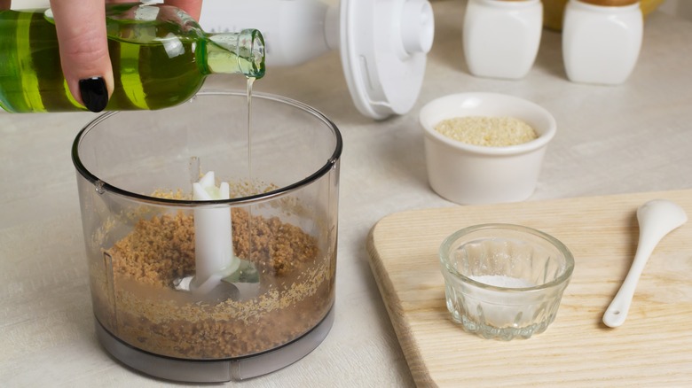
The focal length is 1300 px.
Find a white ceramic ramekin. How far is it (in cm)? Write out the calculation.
Location: (483, 161)
Opposite edges: (425, 152), (546, 147)
Size in the image = √((546 − 425)² + (152 − 147)²) = 121 px
Actual size ≈ 7.7 cm
Distance from the camera = focal length × actual size ÷ size in the image = 1300 × 7.7 ÷ 121 = 82.7 cm
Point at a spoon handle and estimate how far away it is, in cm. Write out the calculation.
Location: (629, 284)
Opposite edges: (609, 326), (650, 238)
Size in the image = √((650 − 609)² + (326 − 238)²) = 97 px
Actual size ≈ 5.2 cm
Distance from the camera = focal length × actual size ÷ size in the image = 1300 × 5.2 ÷ 97 = 69.7 cm
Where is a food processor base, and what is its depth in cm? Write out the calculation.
Location: (215, 366)
Opposite edges: (108, 352), (323, 339)
Size in the image = √((323 − 108)² + (352 − 339)²) = 215 px
Actual size ≈ 10.8 cm
Distance from the camera = focal length × actual size ÷ size in the image = 1300 × 10.8 ÷ 215 = 65.3 cm
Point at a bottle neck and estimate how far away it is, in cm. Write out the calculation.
Location: (236, 53)
Opposite edges: (206, 50), (263, 56)
Size in the image = √((263 − 206)² + (56 − 50)²) = 57 px
Actual size ≈ 2.7 cm
Distance from the camera = focal length × actual size ÷ size in the image = 1300 × 2.7 ÷ 57 = 61.6 cm
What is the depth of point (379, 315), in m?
0.72
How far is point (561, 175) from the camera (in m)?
0.88
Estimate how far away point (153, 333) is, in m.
0.64
